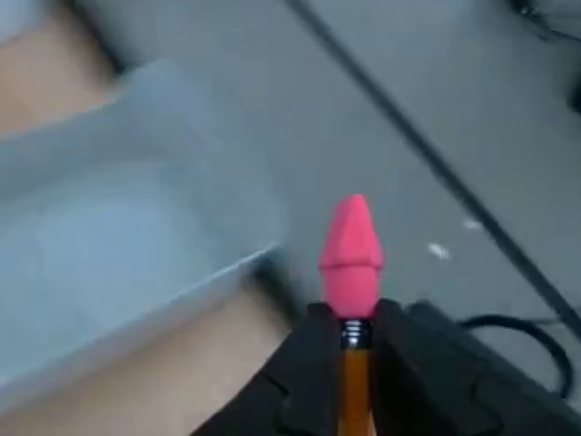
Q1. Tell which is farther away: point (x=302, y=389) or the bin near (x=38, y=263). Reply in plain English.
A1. The bin near (x=38, y=263), I'd say.

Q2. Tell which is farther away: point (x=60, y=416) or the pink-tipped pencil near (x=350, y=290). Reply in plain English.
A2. Point (x=60, y=416), I'd say.

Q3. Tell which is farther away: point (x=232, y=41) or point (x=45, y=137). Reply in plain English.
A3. Point (x=232, y=41), I'd say.

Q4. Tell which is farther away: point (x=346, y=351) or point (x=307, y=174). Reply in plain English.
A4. Point (x=307, y=174), I'd say.

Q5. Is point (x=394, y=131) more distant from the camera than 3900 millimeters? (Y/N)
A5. N

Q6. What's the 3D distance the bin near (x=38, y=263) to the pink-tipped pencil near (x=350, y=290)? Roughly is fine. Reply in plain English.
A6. That's roughly 278 millimeters.

